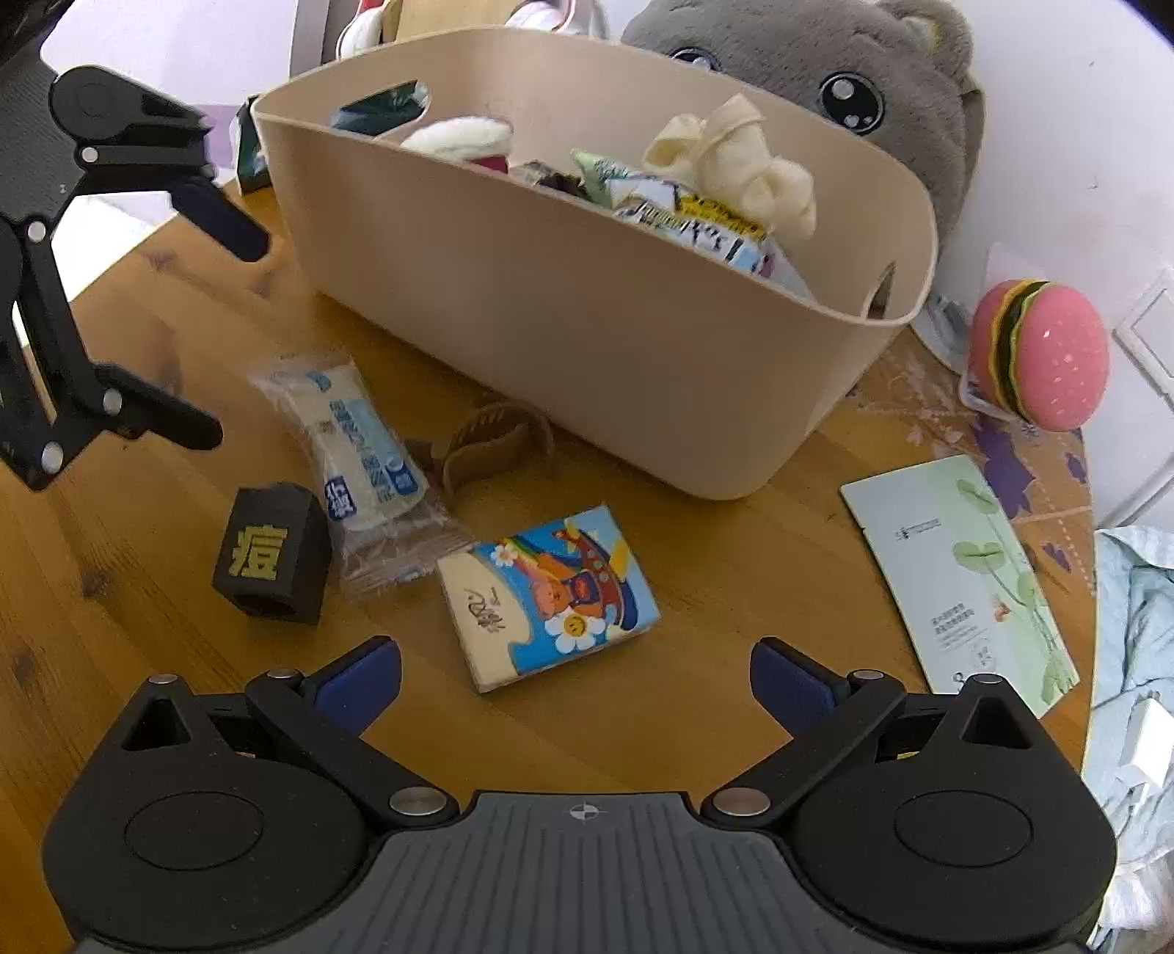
Horizontal direction for moving the cartoon tissue pack to the grey plush toy? (left/right)
=> right
With the green-printed sachet as the goal, is the required motion of the cartoon tissue pack to the left or to the right in the image?
=> right
On the image's horizontal axis, does the yellow character fall left or right of the green-printed sachet?
=> left
